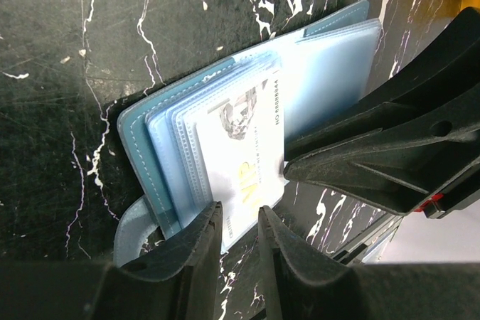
**Question:** Relative to the photo, should the blue card holder @ (325, 51) be pushed down or up so it arrives at the pale credit card @ (241, 127)?
**Answer:** down

**Question:** Please indicate whether the blue card holder @ (325, 51) is to the right or left of the gripper jaws in the image.
**Answer:** right

**Question:** Can you tell me if the blue card holder @ (325, 51) is right or left of the pale credit card @ (241, 127) in this shot?
**Answer:** right

**Question:** With a forward move of 100 mm, do the fingertips end up short of where they'd be level with the blue card holder @ (325, 51)? (yes/no)
**Answer:** No.

